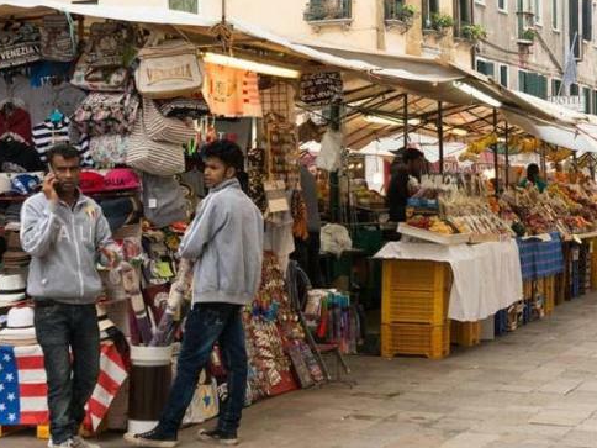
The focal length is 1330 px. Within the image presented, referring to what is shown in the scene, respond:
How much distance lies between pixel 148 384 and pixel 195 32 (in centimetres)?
224

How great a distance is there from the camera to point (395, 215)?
13.5 metres

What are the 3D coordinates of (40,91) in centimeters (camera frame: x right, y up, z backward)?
(-164, 84, -860)

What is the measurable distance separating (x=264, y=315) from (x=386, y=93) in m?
3.95

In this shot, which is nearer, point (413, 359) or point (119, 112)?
point (119, 112)

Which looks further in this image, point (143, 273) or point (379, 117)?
point (379, 117)

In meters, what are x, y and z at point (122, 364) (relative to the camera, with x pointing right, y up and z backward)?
(-1.03, -0.82, -8.00)

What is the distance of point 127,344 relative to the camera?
8024mm

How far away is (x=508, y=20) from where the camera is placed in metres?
39.2

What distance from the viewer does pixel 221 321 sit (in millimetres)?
7597

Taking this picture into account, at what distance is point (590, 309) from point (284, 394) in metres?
7.07

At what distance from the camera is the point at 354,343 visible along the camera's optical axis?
11.7 meters

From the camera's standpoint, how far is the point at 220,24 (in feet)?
26.9

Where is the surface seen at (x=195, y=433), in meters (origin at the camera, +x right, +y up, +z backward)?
(-0.60, -1.24, -8.03)

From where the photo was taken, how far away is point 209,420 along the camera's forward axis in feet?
27.5

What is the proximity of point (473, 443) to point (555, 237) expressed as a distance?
793 cm

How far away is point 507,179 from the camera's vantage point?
16.9 metres

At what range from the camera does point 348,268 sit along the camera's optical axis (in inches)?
500

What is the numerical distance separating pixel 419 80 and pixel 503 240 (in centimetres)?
289

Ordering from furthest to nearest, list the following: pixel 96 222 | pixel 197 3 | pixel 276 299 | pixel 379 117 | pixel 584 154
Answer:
pixel 197 3
pixel 584 154
pixel 379 117
pixel 276 299
pixel 96 222

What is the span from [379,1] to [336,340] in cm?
2266

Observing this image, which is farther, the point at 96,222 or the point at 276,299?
the point at 276,299

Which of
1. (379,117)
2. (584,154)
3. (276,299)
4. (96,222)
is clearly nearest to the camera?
(96,222)
